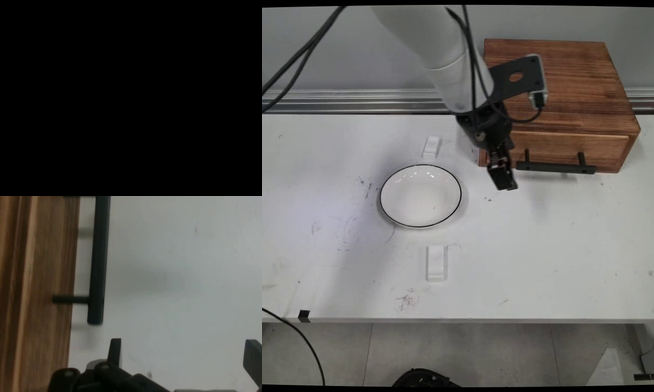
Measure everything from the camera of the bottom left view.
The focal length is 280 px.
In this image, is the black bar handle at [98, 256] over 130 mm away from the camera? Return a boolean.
True

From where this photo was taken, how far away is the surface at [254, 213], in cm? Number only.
35.6

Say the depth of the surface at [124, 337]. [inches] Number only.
14.1

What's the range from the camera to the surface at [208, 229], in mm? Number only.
363

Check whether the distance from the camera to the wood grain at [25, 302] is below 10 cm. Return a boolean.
False

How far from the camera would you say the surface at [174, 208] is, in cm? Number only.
37.6

